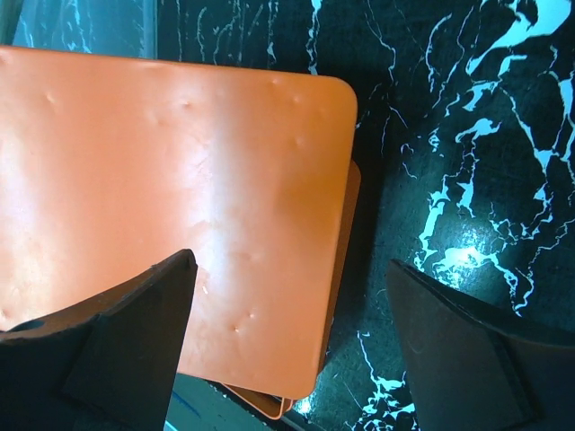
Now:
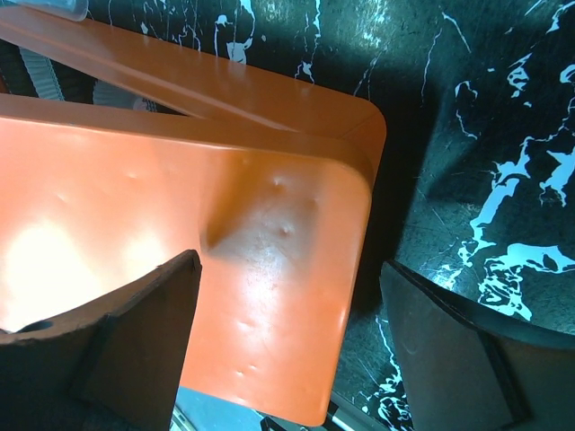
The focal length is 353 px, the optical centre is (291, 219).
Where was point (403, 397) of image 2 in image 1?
[384, 415]
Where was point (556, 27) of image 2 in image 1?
[448, 114]
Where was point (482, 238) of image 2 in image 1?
[428, 247]
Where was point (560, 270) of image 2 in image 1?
[479, 264]
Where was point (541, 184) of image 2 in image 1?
[457, 204]
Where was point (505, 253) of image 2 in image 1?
[444, 257]
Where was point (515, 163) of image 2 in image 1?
[440, 192]
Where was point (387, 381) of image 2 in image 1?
[369, 401]
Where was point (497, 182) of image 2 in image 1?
[432, 206]
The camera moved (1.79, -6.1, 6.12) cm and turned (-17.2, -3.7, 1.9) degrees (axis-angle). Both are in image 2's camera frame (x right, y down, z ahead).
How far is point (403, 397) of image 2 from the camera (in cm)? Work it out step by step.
Match in image 1: (384, 415)
Lens distortion: small
With the camera's turn undone = (384, 415) rotated by (17.2, 3.7, -1.9) degrees = (402, 292)
Disparity in y = 292 − 397 = -105 px
Pixels from centre = 292 − 219 = 73 px
Depth = (focal length × move down − pixels from centre × move ahead) / disparity = (353 × (-6.1) − 73 × 6.12) / (-105) = (-2153.3 − 446.76) / (-105) = -2600.06 / (-105) = 24.8 cm
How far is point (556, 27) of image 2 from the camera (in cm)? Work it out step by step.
Match in image 1: (448, 114)
Lens distortion: small
With the camera's turn undone = (448, 114) rotated by (17.2, 3.7, -1.9) degrees = (498, -31)
Disparity in x = 498 − 556 = -58 px
Pixels from centre = 498 − 291 = 207 px
Depth = (focal length × move right − pixels from centre × move ahead) / disparity = (353 × 1.79 − 207 × 6.12) / (-58) = (631.87 − 1266.84) / (-58) = -634.97 / (-58) = 10.9 cm
